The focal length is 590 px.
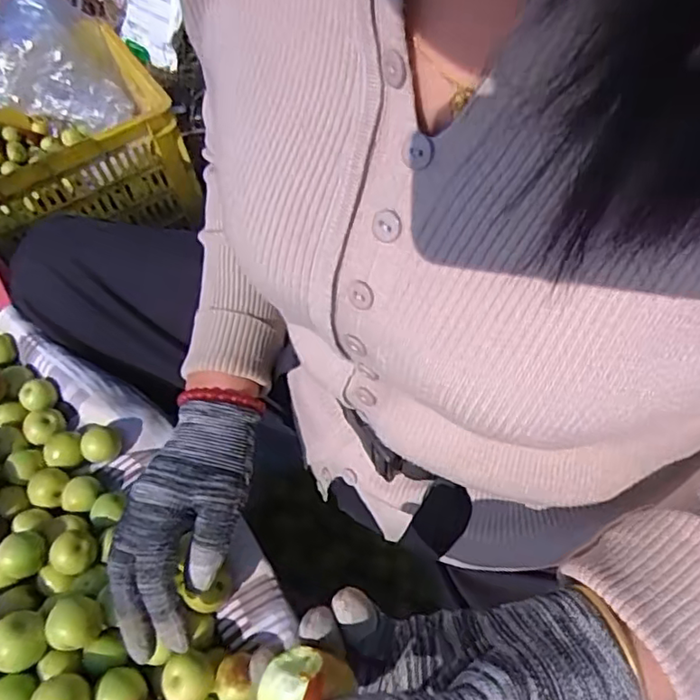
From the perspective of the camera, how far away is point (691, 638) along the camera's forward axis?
0.222 metres

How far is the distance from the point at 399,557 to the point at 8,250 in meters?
0.817

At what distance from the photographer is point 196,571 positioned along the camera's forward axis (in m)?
0.364

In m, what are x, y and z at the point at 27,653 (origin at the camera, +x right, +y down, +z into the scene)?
(-0.213, 0.200, 0.392)

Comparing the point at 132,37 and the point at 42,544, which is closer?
the point at 42,544

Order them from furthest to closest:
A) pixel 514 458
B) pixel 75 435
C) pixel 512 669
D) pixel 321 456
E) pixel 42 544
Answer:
pixel 75 435 > pixel 42 544 > pixel 321 456 > pixel 514 458 > pixel 512 669

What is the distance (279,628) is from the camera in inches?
16.70

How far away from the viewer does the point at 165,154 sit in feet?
3.475

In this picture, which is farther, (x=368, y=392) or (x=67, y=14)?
(x=67, y=14)

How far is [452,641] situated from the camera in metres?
0.251

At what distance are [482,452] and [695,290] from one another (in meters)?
0.150

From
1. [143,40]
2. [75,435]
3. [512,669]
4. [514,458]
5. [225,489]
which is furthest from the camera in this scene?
[143,40]

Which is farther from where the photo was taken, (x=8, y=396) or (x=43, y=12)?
(x=43, y=12)

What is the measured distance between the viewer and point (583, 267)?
0.541 feet

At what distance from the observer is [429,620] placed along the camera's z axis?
0.865 feet

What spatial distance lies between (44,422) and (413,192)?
1.521ft

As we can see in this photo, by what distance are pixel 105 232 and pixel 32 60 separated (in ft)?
2.402

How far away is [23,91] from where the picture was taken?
3.730 feet

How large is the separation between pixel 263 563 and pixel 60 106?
108.2 centimetres

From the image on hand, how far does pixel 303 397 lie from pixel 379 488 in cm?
8.9

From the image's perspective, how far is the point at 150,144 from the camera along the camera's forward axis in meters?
1.022

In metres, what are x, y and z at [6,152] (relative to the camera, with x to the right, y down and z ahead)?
(-0.656, -0.378, 1.153)

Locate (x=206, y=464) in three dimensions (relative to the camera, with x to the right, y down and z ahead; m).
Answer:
(-0.089, 0.071, 0.368)
